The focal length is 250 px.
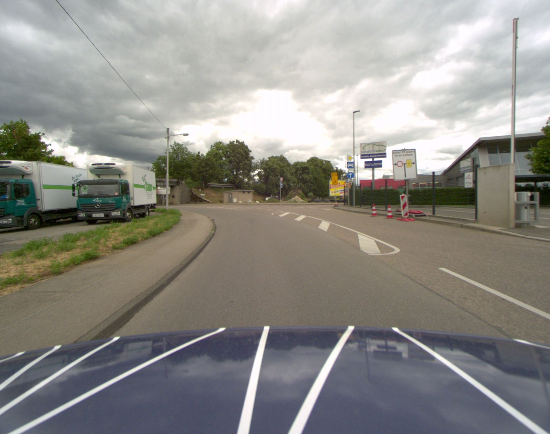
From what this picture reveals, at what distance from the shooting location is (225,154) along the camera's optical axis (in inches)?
2765

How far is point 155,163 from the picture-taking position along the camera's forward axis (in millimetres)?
61980

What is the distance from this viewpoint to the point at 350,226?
1248 cm

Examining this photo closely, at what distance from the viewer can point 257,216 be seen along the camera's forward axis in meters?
20.9

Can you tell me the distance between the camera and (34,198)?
12.3 metres

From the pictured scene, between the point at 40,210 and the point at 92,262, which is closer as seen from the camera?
the point at 92,262

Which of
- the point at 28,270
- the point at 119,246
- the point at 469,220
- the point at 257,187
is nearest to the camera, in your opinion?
the point at 28,270

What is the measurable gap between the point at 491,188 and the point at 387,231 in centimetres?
366

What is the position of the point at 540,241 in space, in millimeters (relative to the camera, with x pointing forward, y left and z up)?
(7325, -7464, -649)

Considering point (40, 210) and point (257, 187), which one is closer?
point (40, 210)

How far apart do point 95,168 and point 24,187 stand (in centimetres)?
319

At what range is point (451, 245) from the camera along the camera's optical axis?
7.61m

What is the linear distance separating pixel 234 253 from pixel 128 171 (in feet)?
37.9

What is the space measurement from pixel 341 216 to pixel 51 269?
15495mm

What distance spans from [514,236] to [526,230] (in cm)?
108

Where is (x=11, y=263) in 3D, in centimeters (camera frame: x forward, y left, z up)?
(539, 579, -102)

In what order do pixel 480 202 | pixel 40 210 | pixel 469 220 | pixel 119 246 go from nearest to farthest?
pixel 119 246 < pixel 480 202 < pixel 469 220 < pixel 40 210

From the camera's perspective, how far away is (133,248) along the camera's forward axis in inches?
300

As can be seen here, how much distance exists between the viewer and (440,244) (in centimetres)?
785

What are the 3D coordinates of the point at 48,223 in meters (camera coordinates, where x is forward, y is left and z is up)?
(13.54, 12.60, -0.37)

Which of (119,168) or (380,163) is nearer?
(119,168)

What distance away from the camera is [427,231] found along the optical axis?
10110 mm

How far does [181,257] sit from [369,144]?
4098cm
